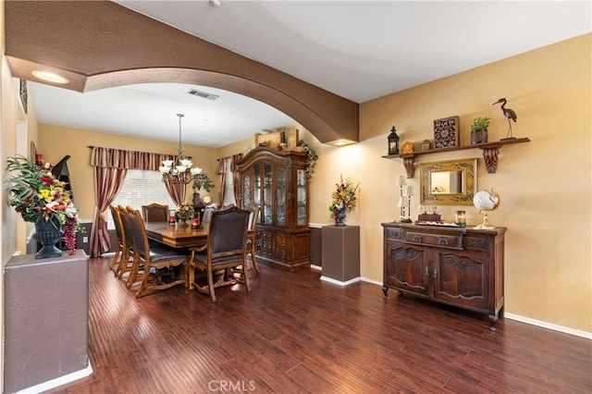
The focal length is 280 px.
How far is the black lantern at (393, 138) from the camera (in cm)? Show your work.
Edge pixels: (393, 125), (393, 154)
Actual span ≈ 38.7 cm
Span in pixels = 154 − 125 = 29 px
Distance = focal length × actual span ÷ span in pixels = 280 × 38.7 ÷ 29 = 373.7 cm
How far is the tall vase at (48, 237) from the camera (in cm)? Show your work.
Edge pixels: (42, 214), (43, 259)
Actual span ≈ 30.7 cm
Span in pixels = √((43 − 42)² + (259 − 214)²) = 45 px
Distance = focal length × actual span ÷ span in pixels = 280 × 30.7 ÷ 45 = 191.0 cm
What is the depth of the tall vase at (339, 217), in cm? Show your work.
Edge pixels: (339, 207), (340, 226)
Actual span ≈ 29.0 cm
Span in pixels = √((340 − 339)² + (226 − 207)²) = 19 px
Distance = focal length × actual span ÷ span in pixels = 280 × 29.0 ÷ 19 = 427.4 cm
